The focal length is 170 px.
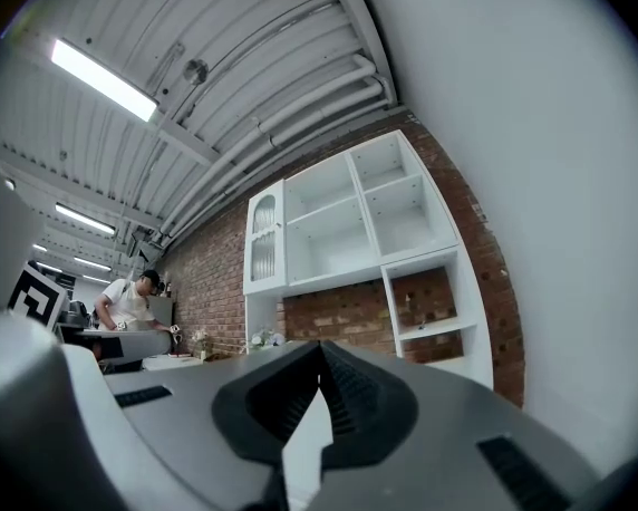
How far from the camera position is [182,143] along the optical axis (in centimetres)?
118.8

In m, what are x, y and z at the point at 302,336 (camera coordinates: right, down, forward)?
(-0.097, 0.484, 0.948)

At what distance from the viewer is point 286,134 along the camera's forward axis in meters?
1.22

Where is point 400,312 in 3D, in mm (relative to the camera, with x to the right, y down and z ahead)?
(393, 274, 738)

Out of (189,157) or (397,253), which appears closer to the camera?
(397,253)

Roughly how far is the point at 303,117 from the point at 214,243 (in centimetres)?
159.8

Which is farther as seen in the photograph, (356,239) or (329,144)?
(329,144)

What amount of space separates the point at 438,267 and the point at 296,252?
71.0 centimetres

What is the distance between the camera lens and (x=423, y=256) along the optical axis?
508 mm

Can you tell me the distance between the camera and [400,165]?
87.4 centimetres

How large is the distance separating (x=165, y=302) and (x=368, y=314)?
2.69 m

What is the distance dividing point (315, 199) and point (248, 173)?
1031 mm

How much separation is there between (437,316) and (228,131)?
2246 mm

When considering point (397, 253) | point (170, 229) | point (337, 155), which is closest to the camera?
point (397, 253)

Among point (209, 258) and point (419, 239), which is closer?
point (419, 239)

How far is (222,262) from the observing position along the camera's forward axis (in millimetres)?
1577

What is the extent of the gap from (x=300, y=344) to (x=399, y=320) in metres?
0.79

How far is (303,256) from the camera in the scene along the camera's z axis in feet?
3.02

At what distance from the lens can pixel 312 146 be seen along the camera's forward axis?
1.42m

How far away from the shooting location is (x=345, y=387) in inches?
2.97

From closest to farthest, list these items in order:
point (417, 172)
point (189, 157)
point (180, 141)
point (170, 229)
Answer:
point (417, 172)
point (180, 141)
point (189, 157)
point (170, 229)

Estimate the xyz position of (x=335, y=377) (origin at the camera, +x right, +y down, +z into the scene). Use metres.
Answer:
(0.009, 0.072, 0.086)

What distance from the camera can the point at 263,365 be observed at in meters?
0.07
